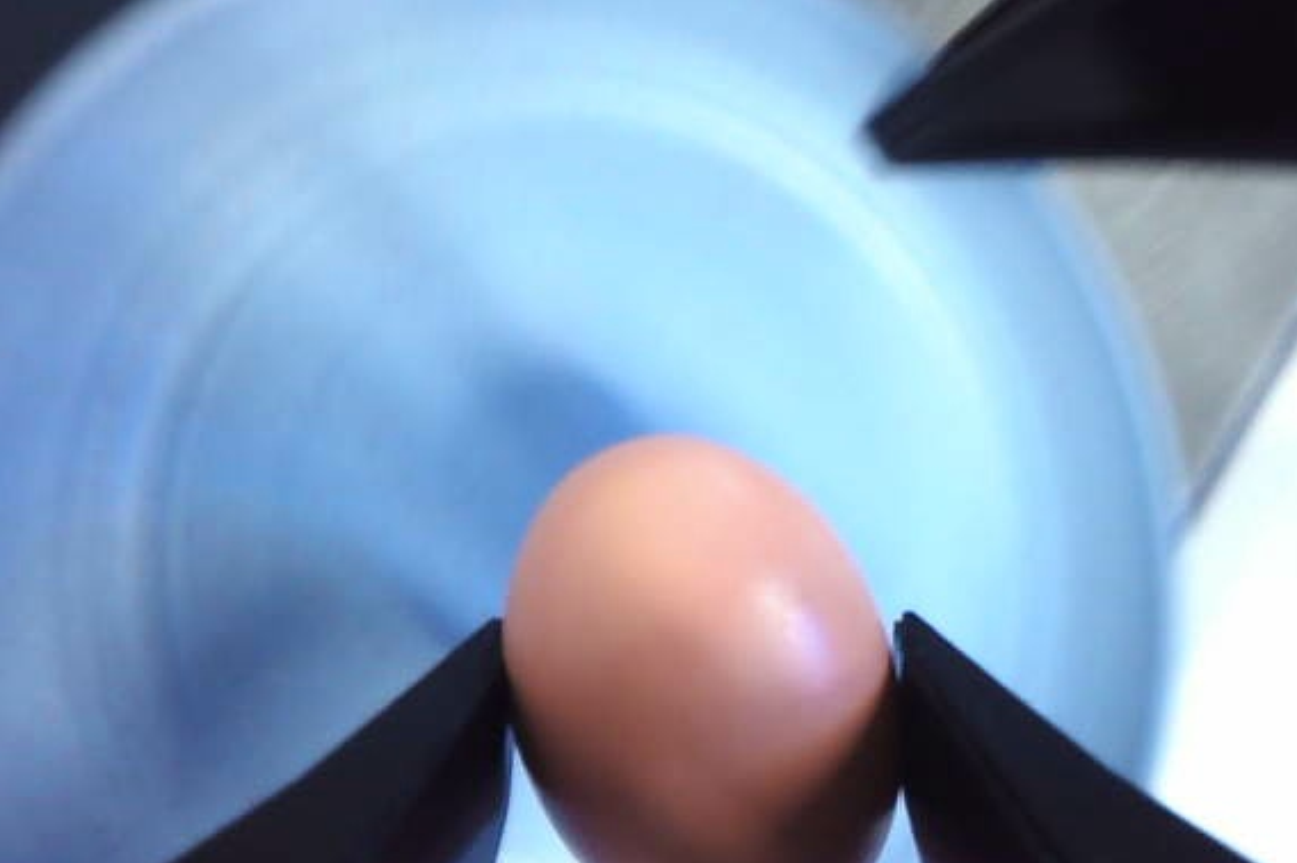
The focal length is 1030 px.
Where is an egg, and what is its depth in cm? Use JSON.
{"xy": [699, 667], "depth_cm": 9.5}
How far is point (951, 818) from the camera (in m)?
0.10
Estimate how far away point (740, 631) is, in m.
0.10
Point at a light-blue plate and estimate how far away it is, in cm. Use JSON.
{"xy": [450, 190], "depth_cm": 19.1}
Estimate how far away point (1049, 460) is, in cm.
23.9
